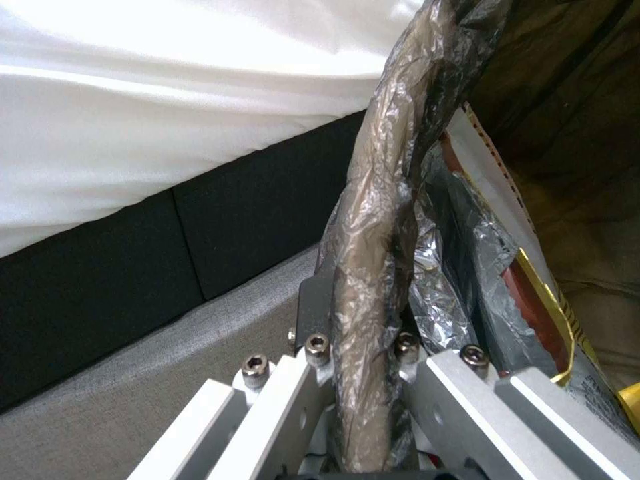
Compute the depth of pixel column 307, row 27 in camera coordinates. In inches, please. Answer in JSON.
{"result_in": 12.1}
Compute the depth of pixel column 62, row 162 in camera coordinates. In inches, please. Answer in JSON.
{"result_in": 10.3}
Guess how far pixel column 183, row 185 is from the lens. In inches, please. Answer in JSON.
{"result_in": 14.5}
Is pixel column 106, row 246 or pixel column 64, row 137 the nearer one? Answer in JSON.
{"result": "pixel column 64, row 137"}
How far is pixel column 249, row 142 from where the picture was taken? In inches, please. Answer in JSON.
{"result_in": 14.0}
